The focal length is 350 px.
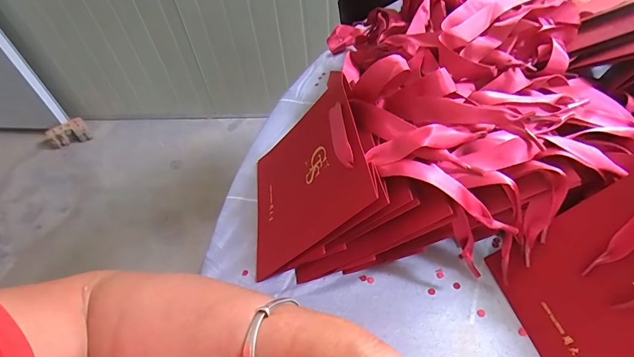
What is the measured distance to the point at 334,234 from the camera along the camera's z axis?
0.807 ft

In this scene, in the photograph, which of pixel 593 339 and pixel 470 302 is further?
pixel 470 302

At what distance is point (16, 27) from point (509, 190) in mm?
1735

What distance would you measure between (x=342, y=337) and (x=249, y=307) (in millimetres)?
60

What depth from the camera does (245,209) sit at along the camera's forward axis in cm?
34.1

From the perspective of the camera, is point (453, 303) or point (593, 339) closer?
point (593, 339)

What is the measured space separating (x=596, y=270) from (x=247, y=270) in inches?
10.02

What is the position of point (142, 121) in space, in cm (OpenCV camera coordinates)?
(-101.0, -32.7, 201.7)

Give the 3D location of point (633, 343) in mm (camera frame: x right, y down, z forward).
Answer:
(193, 100, 213)

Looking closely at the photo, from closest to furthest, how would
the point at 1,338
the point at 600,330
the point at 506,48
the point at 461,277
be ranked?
the point at 1,338 → the point at 600,330 → the point at 461,277 → the point at 506,48

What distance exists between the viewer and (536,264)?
0.262 m

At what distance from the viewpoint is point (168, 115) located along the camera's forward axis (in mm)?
1899

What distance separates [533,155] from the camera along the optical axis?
0.262m

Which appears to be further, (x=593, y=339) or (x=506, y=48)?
(x=506, y=48)

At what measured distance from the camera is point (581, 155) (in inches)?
10.54

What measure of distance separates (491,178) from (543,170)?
0.044 m

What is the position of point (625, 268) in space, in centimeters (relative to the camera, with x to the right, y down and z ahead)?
(19.7, 5.7, 22.3)

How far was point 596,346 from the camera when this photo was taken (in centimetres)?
22.4

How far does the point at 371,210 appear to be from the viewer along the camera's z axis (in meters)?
0.228

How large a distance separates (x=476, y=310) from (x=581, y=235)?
3.60 inches

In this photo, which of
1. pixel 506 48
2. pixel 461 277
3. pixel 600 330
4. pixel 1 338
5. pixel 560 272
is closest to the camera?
pixel 1 338

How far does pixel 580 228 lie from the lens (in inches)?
9.81

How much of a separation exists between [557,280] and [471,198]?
8.8 cm
